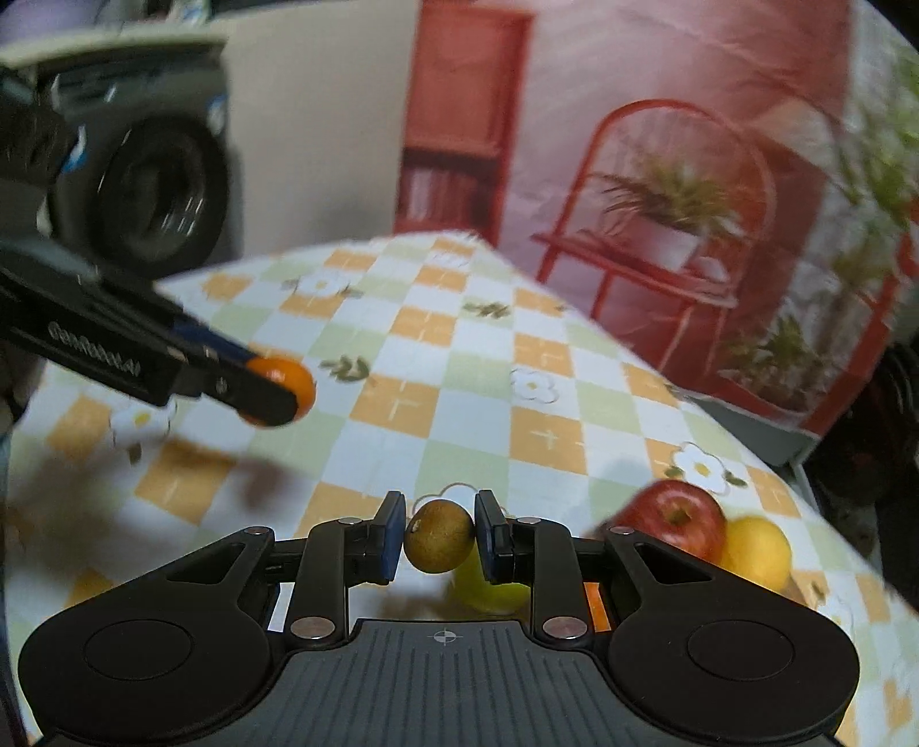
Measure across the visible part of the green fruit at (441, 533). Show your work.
Real size ≈ 2.5 cm
Edge pixels: (413, 565), (464, 509)
Size in the image = √((464 − 413)² + (565 − 509)²) = 76 px
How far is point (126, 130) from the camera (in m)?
0.636
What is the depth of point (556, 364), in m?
0.367
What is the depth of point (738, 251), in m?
0.658
